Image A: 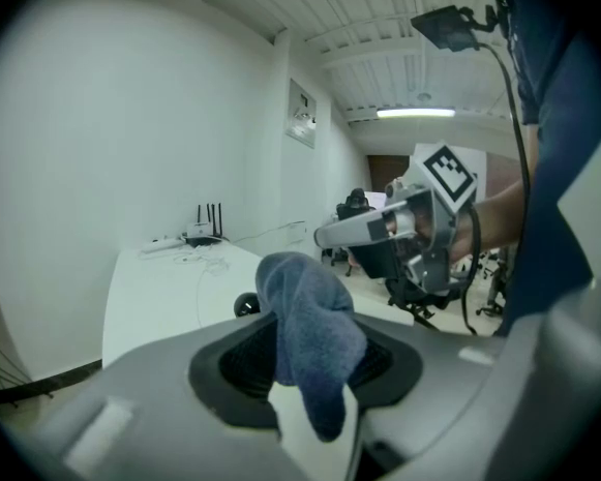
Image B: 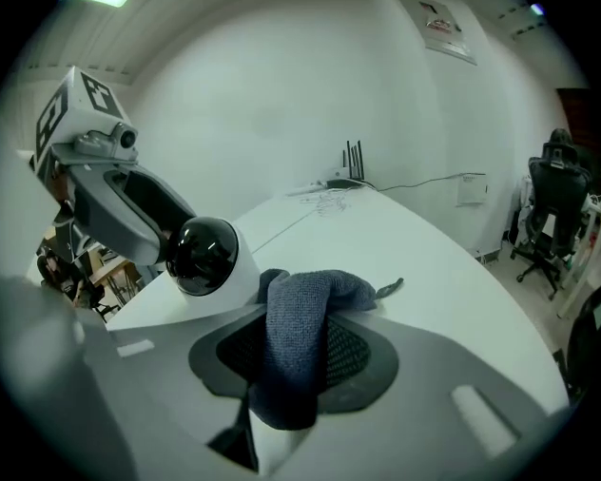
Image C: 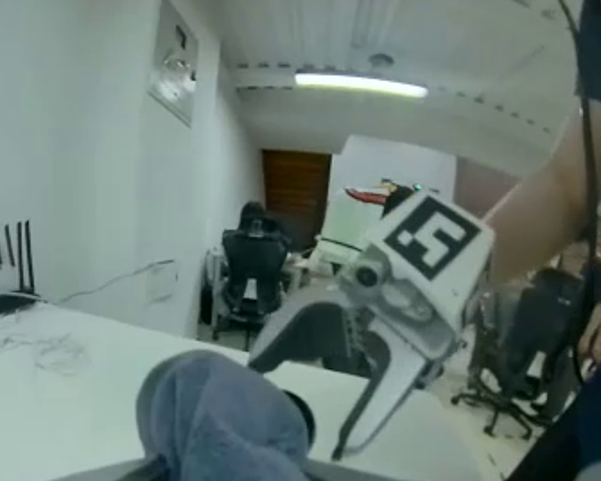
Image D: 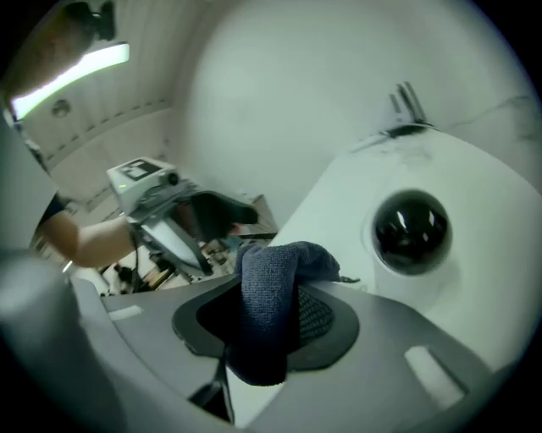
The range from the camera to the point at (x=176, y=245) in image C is 140 centimetres.
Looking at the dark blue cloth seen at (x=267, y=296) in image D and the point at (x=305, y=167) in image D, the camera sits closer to the dark blue cloth seen at (x=267, y=296) in image D.
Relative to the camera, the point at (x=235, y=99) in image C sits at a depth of 322 centimetres.
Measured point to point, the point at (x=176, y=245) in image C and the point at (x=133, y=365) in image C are 116 centimetres apart.
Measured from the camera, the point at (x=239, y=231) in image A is 122 centimetres away.
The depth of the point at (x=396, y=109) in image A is 158 centimetres.
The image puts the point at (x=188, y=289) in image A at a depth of 40 centimetres.
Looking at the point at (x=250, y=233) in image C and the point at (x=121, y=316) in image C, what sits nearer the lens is the point at (x=121, y=316) in image C.
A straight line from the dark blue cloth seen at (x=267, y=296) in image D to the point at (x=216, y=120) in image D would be 172 centimetres long.
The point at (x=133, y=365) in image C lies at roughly 33 centimetres from the camera.
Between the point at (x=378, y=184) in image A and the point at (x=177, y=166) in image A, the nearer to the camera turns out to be the point at (x=177, y=166) in image A.
